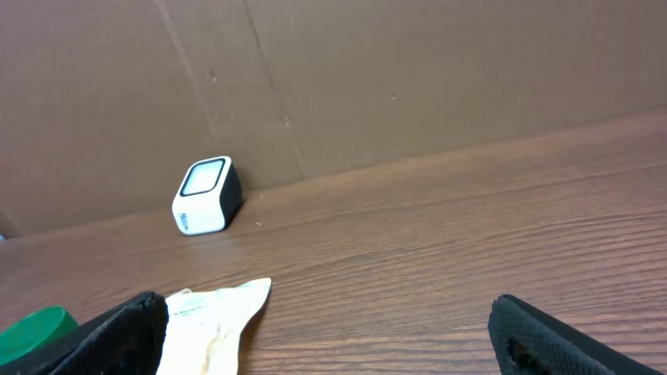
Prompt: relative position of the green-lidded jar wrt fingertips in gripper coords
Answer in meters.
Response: left 0.254, down 0.166 and forward 0.150

